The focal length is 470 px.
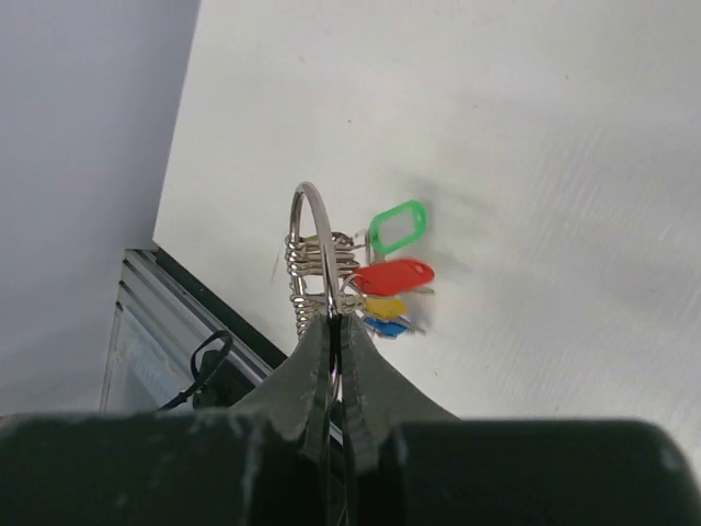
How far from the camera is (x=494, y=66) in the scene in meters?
0.262

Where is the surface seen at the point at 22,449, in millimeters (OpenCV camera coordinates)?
(-22, 12, 31)

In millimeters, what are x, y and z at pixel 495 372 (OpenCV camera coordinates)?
(80, 60, 262)

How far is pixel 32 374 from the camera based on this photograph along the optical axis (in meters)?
0.559

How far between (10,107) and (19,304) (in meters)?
0.215

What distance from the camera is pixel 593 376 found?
0.229m

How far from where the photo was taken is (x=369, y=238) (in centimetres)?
31.9

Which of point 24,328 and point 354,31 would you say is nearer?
point 354,31

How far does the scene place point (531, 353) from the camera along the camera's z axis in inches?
9.78

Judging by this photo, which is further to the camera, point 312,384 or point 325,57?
point 325,57

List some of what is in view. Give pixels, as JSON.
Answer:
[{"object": "upright ring", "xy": [307, 189]}]

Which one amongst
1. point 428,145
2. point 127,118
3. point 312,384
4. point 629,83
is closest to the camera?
point 312,384

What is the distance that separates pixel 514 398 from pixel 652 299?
8.5 centimetres

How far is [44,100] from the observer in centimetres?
44.7

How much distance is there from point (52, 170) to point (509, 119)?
0.451 meters

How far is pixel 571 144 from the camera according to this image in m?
0.235

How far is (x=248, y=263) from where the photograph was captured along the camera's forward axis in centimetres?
41.0

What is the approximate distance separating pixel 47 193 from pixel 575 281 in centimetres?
50.1
